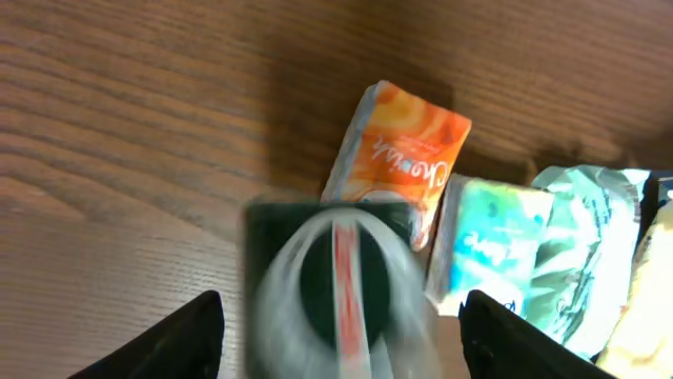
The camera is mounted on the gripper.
To come at the teal pack at (x=486, y=247) from its side facing away from the gripper, should you approach it from its right or left, in the camera's view?
1) left 2) right
2) right
If y increases upward from the bottom of the image, is the y of the teal pack at (x=486, y=247) minus the y of the orange packet at (x=401, y=158) positive or negative?
1) positive 2) negative
2) negative
